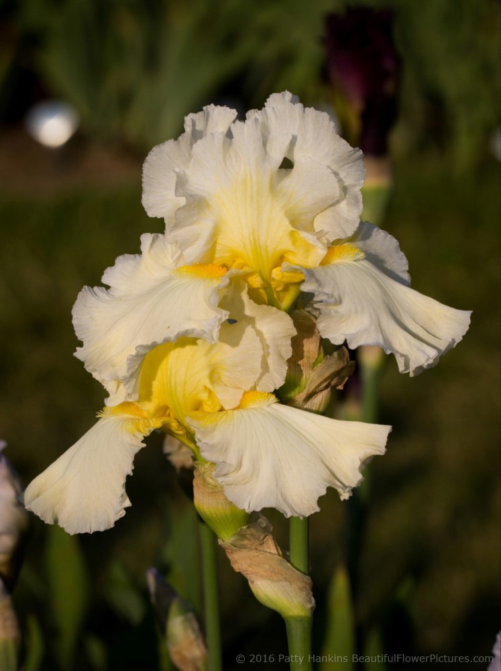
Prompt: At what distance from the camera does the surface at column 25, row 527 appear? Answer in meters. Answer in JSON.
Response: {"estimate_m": 0.608}

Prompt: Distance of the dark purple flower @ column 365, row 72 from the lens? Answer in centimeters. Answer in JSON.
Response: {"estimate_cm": 83.0}

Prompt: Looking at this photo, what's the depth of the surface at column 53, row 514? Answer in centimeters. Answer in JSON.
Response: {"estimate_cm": 52.1}

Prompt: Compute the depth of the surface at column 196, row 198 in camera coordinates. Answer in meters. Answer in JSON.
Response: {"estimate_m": 0.508}

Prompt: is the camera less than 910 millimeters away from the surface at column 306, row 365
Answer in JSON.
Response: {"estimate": true}

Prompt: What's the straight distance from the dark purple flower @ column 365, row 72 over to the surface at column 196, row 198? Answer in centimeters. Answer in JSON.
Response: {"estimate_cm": 35.4}

